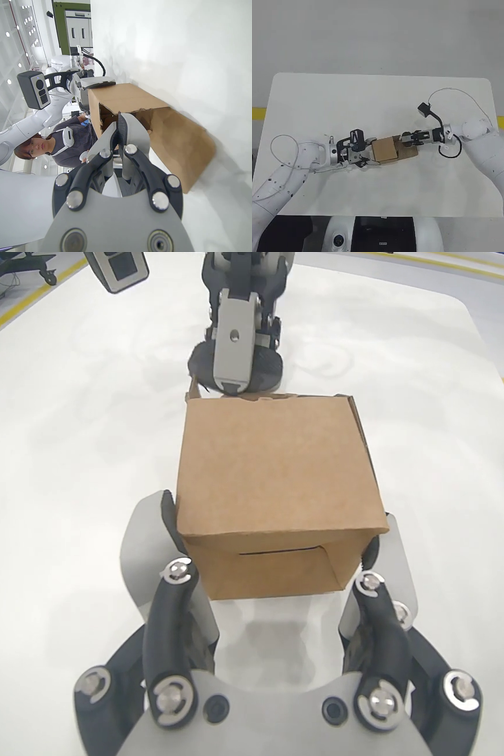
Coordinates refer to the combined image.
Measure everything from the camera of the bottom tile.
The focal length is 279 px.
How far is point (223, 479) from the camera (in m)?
0.11
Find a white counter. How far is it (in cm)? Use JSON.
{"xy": [38, 481], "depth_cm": 19.9}
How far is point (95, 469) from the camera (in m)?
0.21
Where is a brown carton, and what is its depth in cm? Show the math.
Position in the image: (275, 465)
Edge pixels: (176, 501), (379, 490)
Span in the image = √((379 − 176)² + (501 − 490)²) = 203 px
Physical span ≈ 7.9 cm
Distance = focal length × physical span ÷ span in the image = 279 × 7.9 ÷ 203 = 10.9 cm
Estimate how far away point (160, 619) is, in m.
0.07
